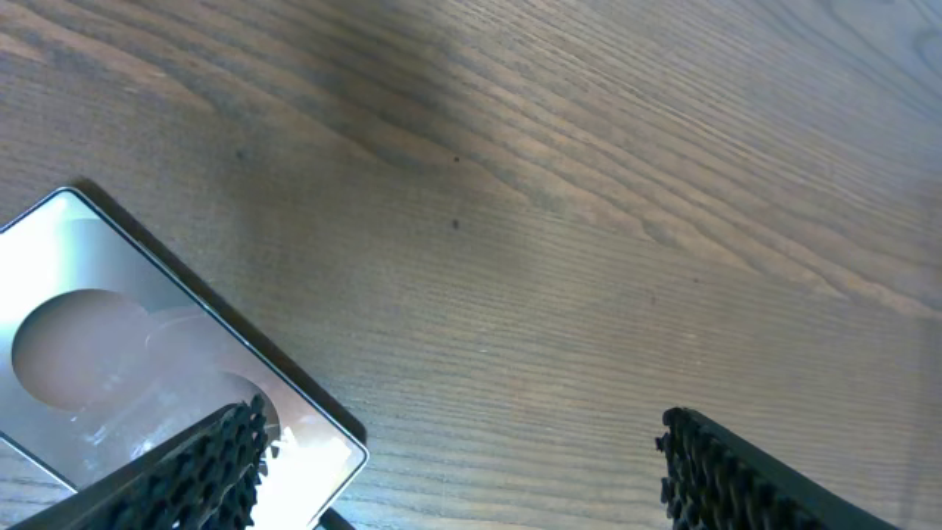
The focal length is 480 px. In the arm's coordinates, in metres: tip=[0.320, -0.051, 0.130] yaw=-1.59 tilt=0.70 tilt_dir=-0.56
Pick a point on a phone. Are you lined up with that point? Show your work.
Phone: pixel (128, 359)
Going straight down, the gripper lands at: (352, 373)
Offset right in the image: about -0.087 m
Offset up in the image: about 0.008 m
Image right, in the arm's axes = (cos(yaw), sin(yaw)) = (cos(-1.59), sin(-1.59)) = (-0.019, -1.000)
Image up, in the arm's axes = (-sin(yaw), cos(yaw)) = (1.000, -0.019)
Move = offset right * image right + offset up * image up = -0.087 * (-0.019, -1.000) + 0.008 * (1.000, -0.019) = (0.010, 0.087) m
New position = tip + move = (0.320, -0.051) + (0.010, 0.087) = (0.330, 0.036) m
Length of the move = sqrt(0.010^2 + 0.087^2) = 0.088 m
Lined up (within 0.02 m)? 0.088 >= 0.02, so no
